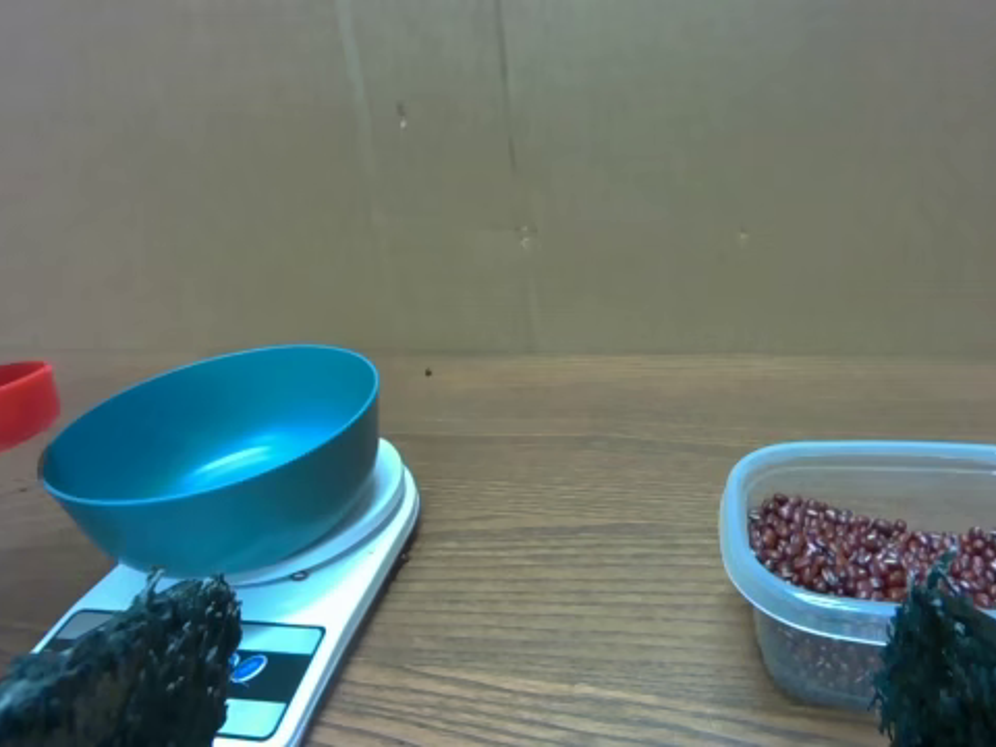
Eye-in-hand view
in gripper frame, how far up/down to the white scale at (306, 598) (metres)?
0.174 metres down
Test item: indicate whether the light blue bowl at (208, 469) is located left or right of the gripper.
left
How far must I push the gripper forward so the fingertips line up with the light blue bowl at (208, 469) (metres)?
0.279 metres
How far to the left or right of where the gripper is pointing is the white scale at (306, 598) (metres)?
0.134 metres to the left
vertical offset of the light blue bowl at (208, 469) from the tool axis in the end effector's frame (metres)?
0.158 metres down
